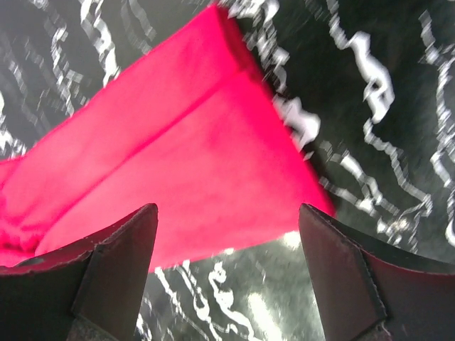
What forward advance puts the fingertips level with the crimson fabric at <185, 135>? 8.7 centimetres
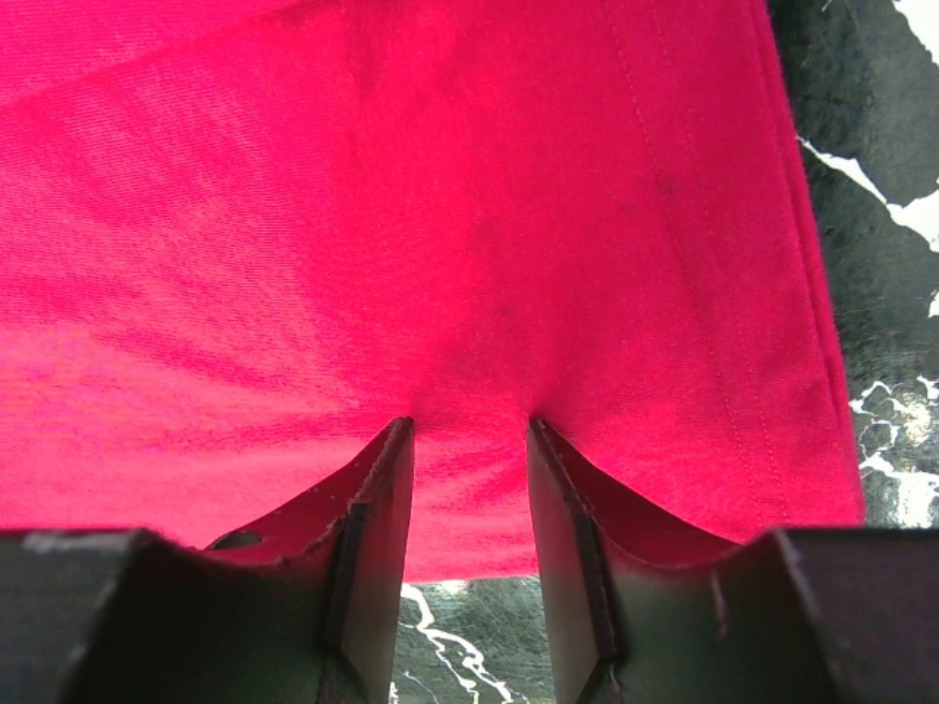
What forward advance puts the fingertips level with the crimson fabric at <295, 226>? 2.4 centimetres
